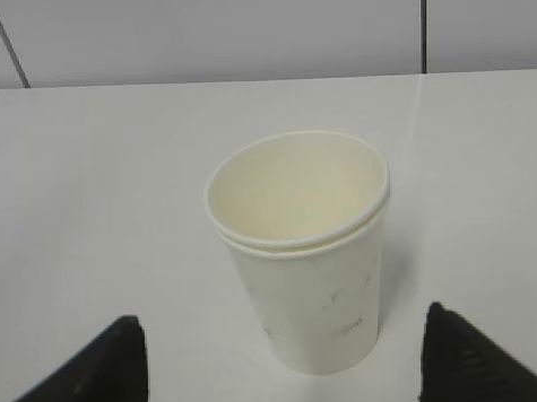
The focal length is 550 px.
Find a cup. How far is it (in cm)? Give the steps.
Position in the image: (297, 201)
Edges: (272, 137), (373, 345)
Size in pixels = sqrt((373 - 272)^2 + (345 - 137)^2) = 231 px
Actual size: about 10.3 cm
Distance from the camera = focal length * actual size / size in pixels = 550 * 10.3 / 231 = 24.5 cm
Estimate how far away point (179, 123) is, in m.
0.462
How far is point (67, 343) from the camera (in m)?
0.290
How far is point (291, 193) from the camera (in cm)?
25.0
